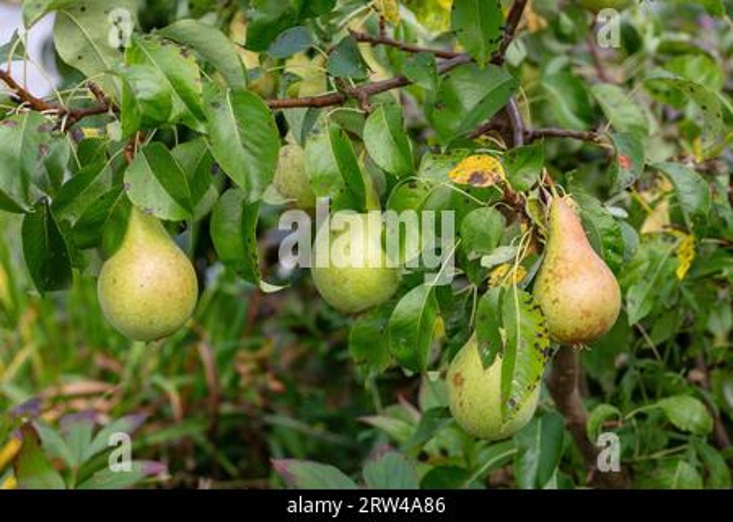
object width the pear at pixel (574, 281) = 53 millimetres
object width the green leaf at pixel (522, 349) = 29 millimetres
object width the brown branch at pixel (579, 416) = 20 millimetres
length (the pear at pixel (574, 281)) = 99 millimetres
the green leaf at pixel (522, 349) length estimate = 84 millimetres
